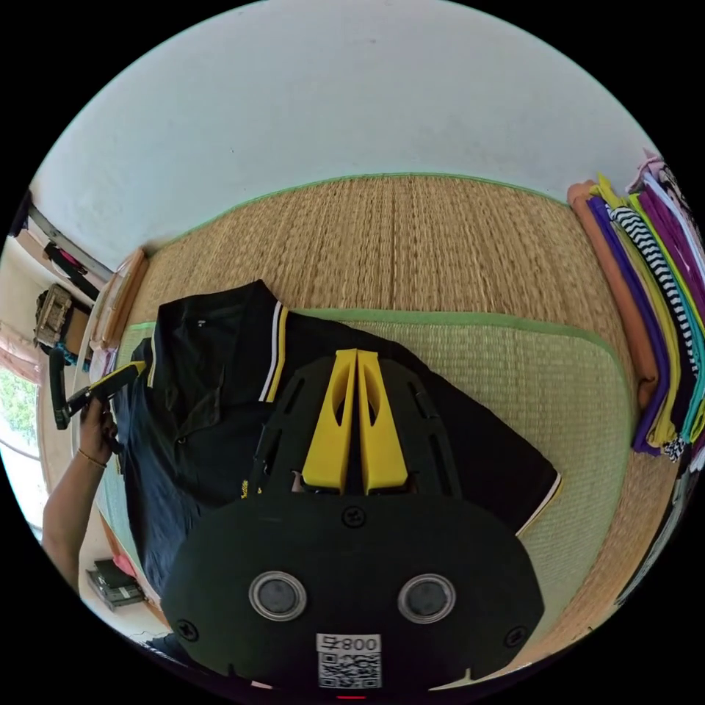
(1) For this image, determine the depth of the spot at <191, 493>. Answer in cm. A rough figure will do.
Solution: Approx. 18 cm
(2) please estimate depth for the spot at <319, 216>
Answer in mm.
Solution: Approx. 255 mm
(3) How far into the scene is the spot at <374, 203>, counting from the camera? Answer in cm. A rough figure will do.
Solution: Approx. 24 cm
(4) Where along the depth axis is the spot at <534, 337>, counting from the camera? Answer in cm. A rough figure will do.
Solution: Approx. 16 cm
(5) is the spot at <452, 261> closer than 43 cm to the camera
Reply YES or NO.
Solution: YES
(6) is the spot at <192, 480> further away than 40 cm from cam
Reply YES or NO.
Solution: NO
